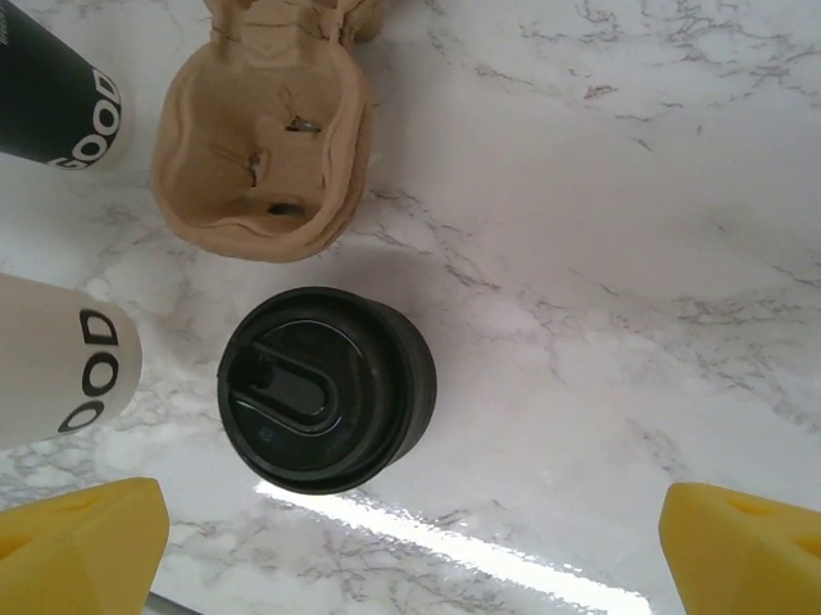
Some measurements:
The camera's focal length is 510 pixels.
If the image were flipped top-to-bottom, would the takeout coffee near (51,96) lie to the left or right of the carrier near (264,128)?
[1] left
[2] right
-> [1]
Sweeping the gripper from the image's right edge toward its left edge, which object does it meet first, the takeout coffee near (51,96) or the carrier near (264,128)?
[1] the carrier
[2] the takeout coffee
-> [1]
